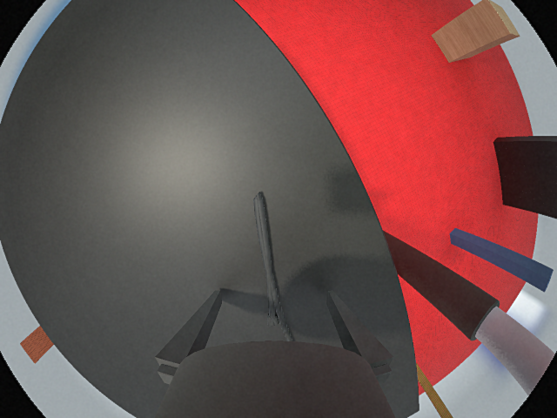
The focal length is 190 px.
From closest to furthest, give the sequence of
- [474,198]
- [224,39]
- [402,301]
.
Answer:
[224,39] → [402,301] → [474,198]

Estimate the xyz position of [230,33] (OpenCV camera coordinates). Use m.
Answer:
(-0.036, -0.131, 0.100)

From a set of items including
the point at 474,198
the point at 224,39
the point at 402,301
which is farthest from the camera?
the point at 474,198

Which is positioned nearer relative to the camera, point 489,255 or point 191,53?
point 191,53

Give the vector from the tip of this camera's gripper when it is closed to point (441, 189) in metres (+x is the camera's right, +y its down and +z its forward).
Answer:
(1.176, -0.207, 0.914)

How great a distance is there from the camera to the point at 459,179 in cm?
104.1

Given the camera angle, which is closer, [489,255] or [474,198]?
[489,255]

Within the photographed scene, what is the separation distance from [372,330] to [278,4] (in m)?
1.609

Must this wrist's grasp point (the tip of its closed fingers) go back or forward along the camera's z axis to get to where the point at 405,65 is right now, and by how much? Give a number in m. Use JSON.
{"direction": "forward", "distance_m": 0.747}

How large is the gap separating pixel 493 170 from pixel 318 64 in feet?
6.378

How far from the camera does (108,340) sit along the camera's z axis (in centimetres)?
15.0

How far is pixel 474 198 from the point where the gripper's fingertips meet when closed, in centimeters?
196.8

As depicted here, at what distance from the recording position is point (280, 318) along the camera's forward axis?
0.136 metres

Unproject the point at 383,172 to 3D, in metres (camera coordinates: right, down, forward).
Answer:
(0.615, -0.212, 1.013)

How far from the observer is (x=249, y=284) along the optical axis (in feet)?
0.443

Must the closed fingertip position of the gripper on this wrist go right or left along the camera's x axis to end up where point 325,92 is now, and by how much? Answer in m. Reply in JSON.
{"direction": "right", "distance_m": 0.265}

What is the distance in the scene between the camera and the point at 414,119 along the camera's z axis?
95.6 centimetres

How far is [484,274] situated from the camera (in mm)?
1264

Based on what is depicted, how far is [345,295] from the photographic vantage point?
141 mm

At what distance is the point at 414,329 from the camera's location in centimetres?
129.2

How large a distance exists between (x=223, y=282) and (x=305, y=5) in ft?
5.182

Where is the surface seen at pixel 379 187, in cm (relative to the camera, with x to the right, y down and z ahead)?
(58.7, -12.5, 102.8)

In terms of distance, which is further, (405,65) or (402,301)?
(405,65)

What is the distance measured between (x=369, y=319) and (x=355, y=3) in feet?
5.946

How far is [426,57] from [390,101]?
67.6 cm

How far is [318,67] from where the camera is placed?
0.889 meters

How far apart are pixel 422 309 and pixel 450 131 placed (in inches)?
59.59
